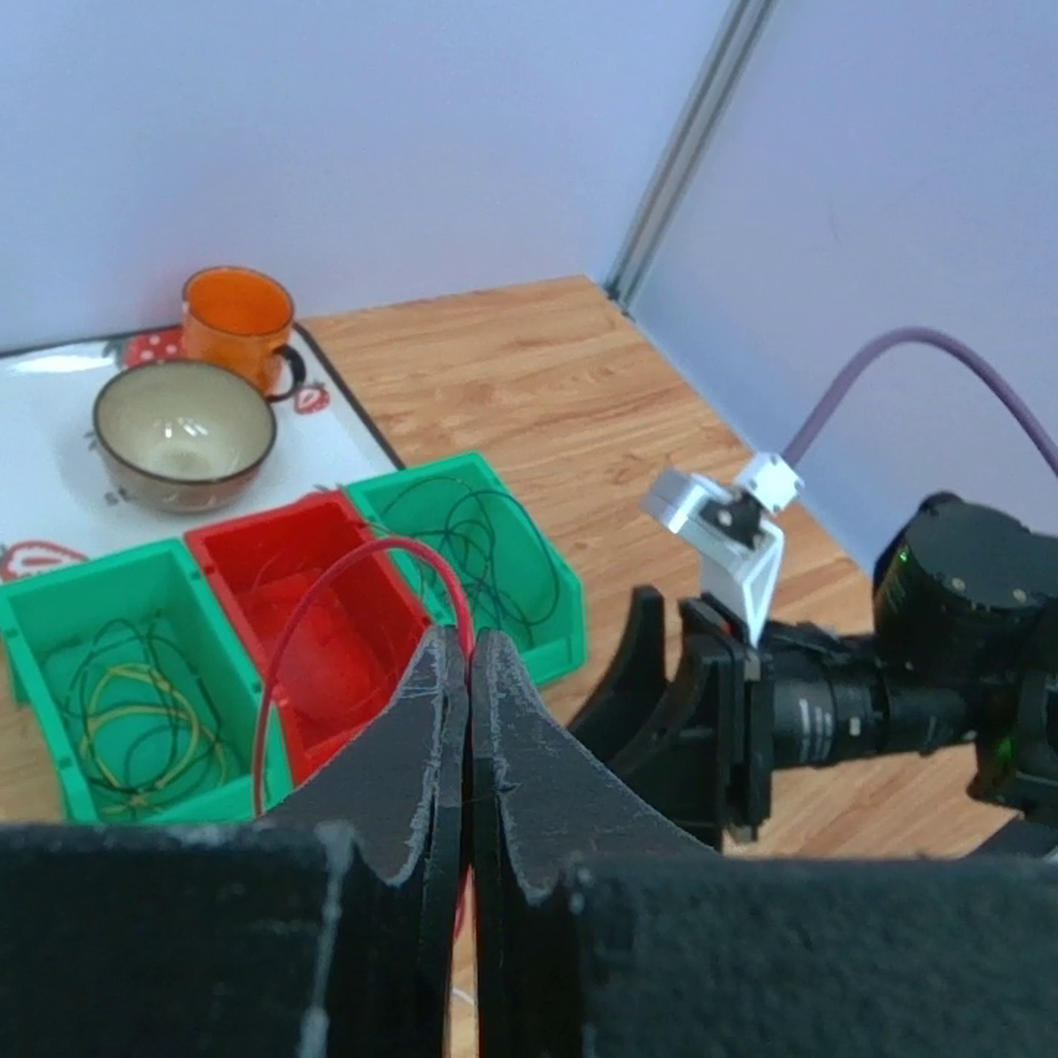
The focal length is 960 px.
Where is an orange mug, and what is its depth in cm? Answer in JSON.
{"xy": [235, 303], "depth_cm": 79.4}
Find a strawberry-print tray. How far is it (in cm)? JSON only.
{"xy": [27, 512], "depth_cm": 68.7}
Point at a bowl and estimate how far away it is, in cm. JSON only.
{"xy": [184, 416], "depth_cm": 74.5}
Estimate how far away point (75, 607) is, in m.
0.60
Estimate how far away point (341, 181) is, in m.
0.82
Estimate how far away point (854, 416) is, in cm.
94.5
